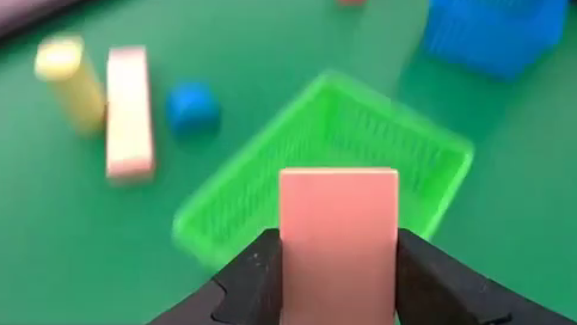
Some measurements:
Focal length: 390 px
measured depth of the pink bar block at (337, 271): 92 millimetres.
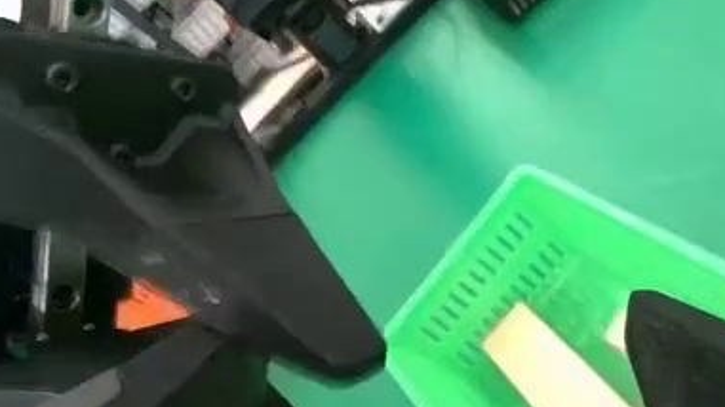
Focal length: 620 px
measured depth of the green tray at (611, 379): 252 millimetres.
